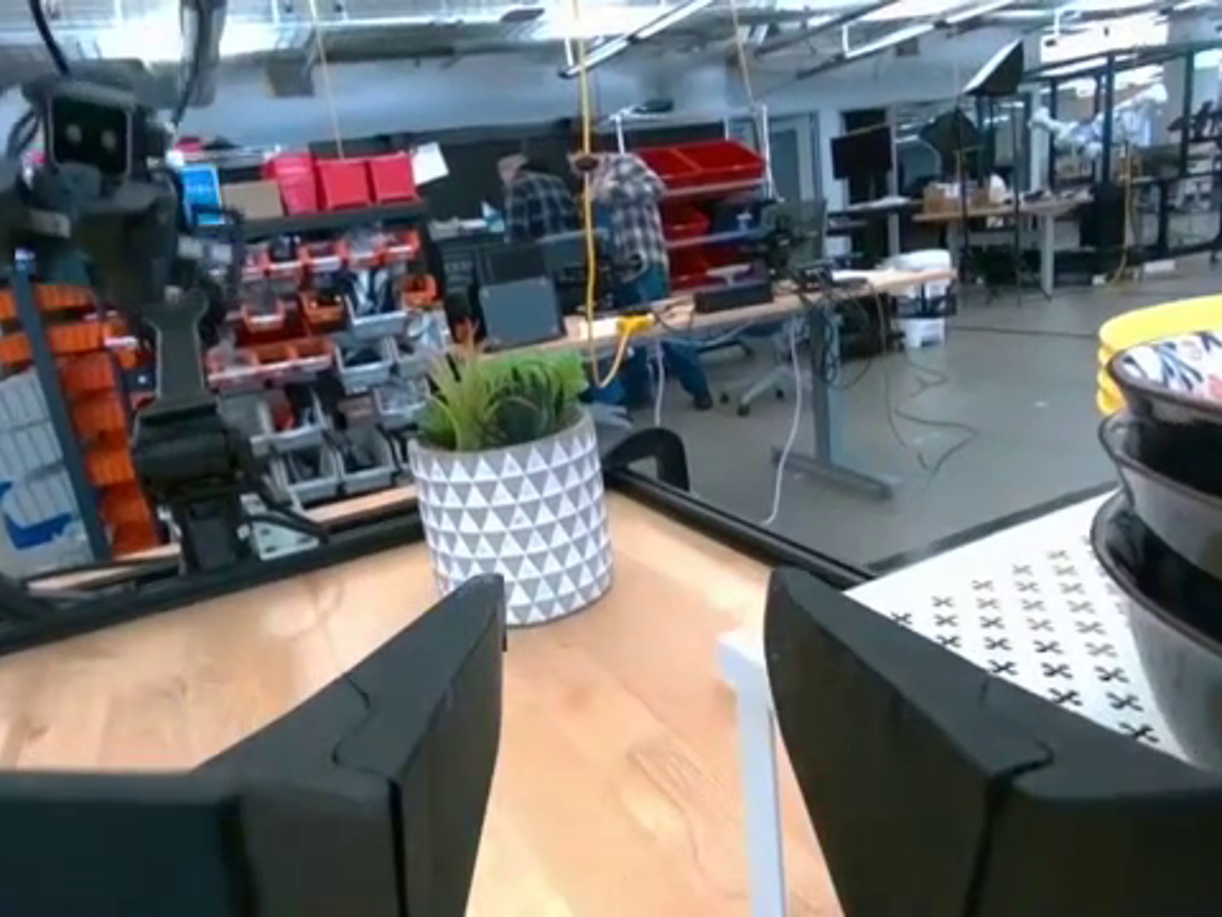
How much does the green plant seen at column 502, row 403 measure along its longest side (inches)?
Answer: I'd guess 4.0 in.
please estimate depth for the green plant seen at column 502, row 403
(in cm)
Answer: I'd say 54.2 cm.
